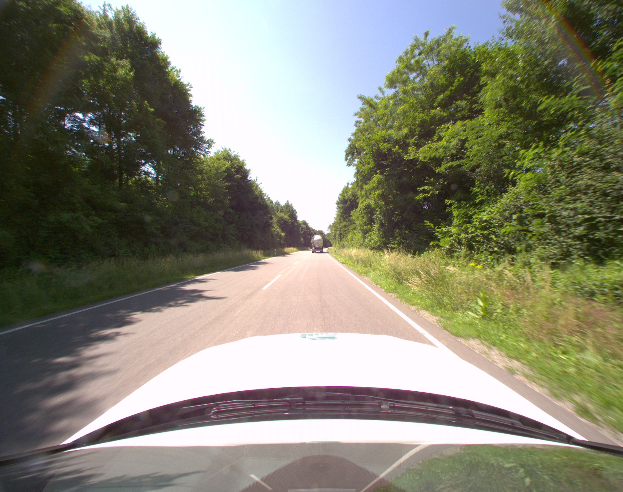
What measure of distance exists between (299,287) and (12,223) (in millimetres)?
10856

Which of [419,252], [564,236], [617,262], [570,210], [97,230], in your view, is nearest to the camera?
[617,262]

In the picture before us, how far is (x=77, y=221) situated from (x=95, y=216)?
5.47ft

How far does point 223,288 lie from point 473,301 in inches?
302

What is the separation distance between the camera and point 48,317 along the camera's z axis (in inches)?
199

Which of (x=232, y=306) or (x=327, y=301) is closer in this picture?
(x=232, y=306)

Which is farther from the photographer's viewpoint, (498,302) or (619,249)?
(619,249)

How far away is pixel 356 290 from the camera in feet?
26.3

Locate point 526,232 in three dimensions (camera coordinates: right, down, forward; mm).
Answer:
(6105, -345, 6754)

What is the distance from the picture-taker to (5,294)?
18.8ft

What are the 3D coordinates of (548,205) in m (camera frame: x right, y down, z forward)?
(6.33, -1.06, 6.35)

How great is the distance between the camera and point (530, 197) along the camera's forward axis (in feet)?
22.4

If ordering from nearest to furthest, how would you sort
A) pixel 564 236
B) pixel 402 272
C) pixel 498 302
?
pixel 498 302, pixel 564 236, pixel 402 272

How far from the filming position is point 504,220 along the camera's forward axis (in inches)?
322

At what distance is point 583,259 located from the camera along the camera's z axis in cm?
569

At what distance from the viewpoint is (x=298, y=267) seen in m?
16.9

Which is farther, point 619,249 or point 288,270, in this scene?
point 288,270

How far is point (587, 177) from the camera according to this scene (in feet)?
17.2

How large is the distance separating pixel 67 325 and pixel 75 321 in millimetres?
290

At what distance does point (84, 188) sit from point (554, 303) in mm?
17166

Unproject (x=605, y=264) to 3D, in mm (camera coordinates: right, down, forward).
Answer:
(6345, 424, 5113)

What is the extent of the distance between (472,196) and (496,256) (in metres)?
3.84

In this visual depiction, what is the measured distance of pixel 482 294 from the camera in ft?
16.2
